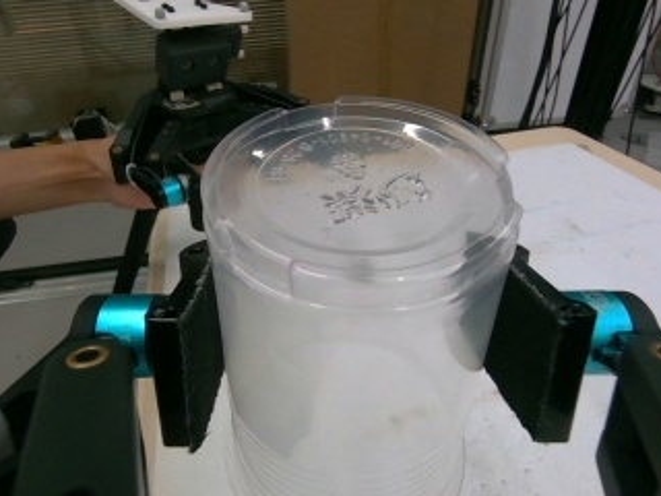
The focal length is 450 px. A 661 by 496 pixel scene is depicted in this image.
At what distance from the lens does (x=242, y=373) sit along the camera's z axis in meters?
0.089

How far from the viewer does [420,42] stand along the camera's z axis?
1.803m

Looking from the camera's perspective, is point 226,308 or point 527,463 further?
point 527,463

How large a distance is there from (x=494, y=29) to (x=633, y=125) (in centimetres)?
107.6

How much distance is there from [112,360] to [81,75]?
7.964 feet

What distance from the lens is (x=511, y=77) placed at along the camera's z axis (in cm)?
194.6

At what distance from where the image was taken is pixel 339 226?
0.075 m

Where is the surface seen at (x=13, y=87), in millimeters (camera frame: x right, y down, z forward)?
(-1479, -747, 1984)

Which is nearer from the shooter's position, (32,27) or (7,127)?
(32,27)

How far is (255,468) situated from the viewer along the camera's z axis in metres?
0.106

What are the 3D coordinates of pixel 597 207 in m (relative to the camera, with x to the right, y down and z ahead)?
(0.264, -0.040, 0.460)

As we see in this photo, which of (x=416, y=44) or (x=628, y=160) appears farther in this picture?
(x=416, y=44)

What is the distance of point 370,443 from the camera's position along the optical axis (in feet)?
0.290

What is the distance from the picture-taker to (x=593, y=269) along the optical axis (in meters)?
0.380

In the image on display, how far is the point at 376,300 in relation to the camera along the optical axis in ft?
0.227

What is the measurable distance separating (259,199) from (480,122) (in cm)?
217.4
